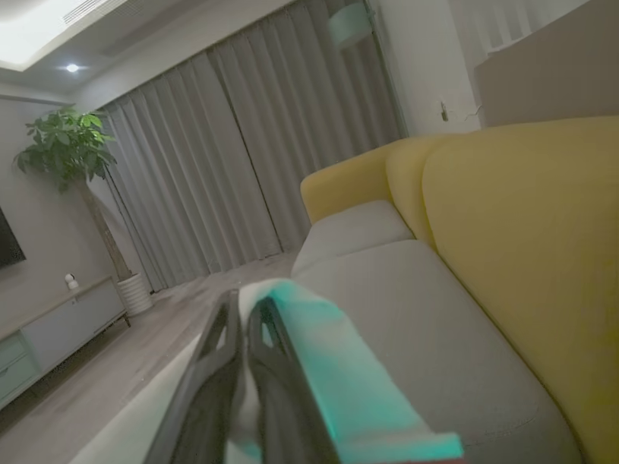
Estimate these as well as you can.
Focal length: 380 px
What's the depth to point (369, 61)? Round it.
366cm

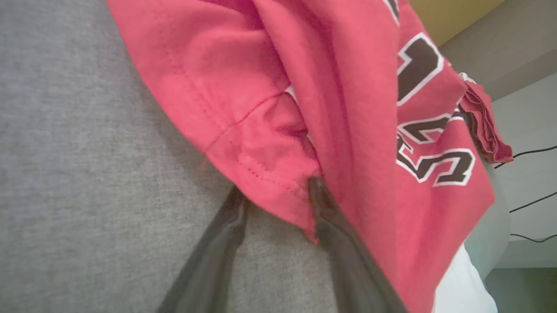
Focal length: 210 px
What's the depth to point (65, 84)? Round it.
8cm

